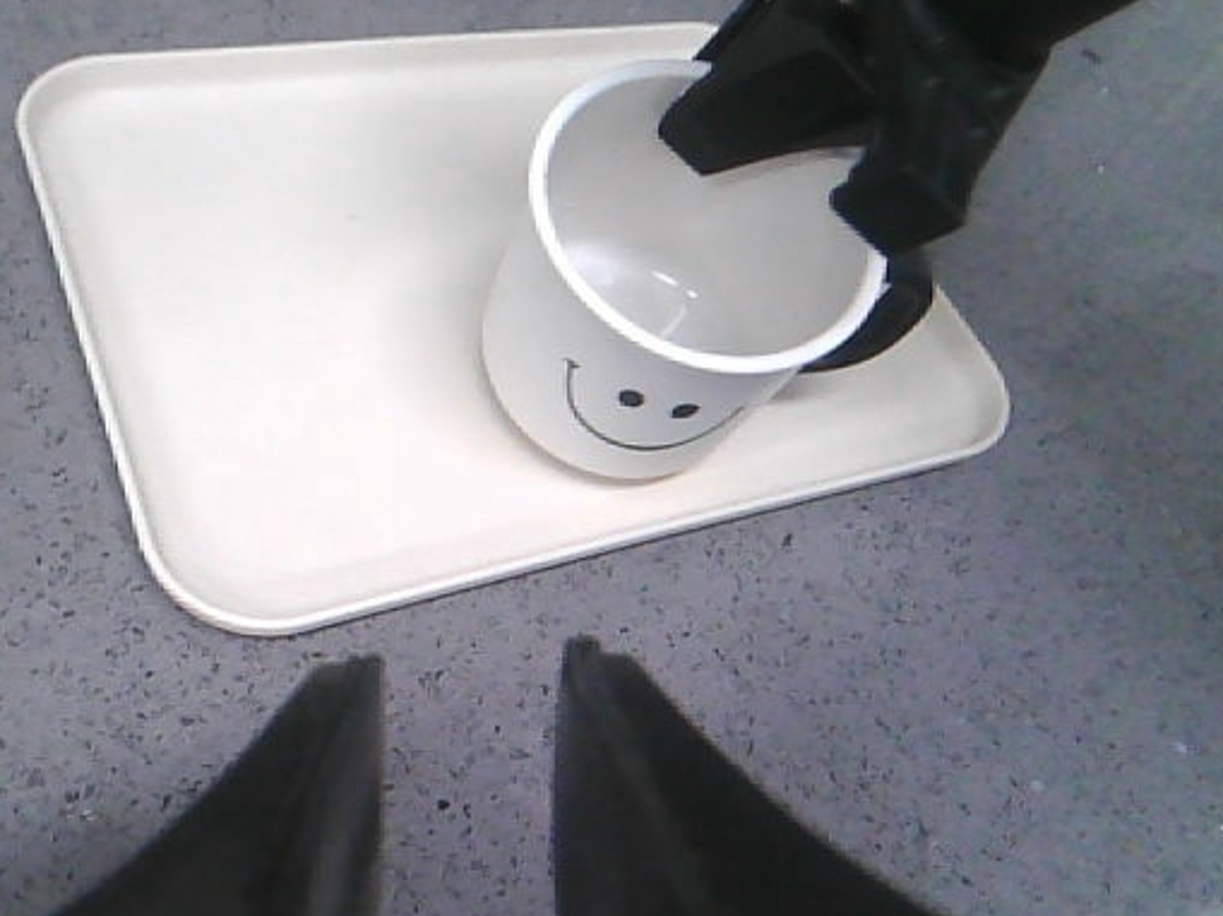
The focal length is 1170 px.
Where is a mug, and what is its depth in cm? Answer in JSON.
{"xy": [666, 296], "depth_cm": 37.5}
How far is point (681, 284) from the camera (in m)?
0.373
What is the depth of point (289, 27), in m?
0.452
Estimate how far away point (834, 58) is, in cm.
28.6
